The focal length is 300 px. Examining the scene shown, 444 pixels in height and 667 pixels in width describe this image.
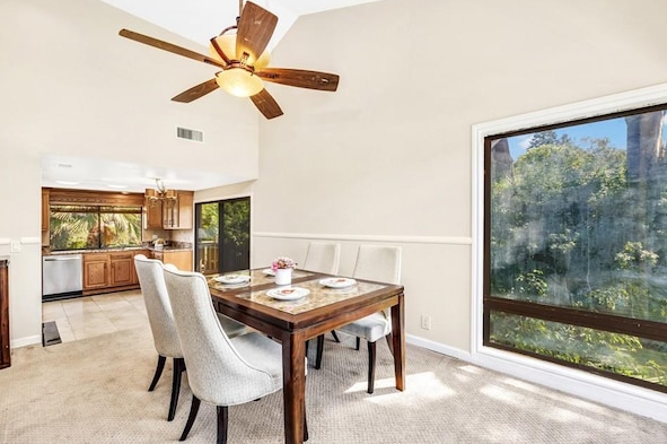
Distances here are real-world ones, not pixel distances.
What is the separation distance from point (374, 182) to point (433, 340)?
5.97ft

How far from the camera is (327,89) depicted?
2431mm

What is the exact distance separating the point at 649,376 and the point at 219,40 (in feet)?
12.2

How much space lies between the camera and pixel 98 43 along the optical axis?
344 cm

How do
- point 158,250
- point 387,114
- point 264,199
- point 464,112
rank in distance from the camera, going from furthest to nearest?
point 158,250 > point 264,199 > point 387,114 > point 464,112

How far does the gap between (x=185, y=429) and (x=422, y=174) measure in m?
2.85

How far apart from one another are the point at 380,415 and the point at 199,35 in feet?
15.9

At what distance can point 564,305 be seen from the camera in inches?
97.0

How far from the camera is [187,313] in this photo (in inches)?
56.5

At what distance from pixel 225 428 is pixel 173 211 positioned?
5.86 metres

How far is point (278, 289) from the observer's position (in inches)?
84.5

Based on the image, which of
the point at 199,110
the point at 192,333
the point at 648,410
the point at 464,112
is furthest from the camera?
the point at 199,110

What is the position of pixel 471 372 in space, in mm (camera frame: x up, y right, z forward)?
(-1312, 1198, 2645)

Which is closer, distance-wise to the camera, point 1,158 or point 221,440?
point 221,440

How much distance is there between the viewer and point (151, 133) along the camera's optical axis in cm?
384

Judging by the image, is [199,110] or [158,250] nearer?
[199,110]

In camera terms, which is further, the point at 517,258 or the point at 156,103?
the point at 156,103

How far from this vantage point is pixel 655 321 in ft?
6.89

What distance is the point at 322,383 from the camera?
7.90ft

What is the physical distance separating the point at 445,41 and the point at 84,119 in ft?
12.9

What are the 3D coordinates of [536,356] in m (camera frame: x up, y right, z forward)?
(-1.13, 1.70, 2.56)

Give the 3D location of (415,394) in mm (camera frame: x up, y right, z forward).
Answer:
(-1305, 619, 2274)

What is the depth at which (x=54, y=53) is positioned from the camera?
10.5 ft
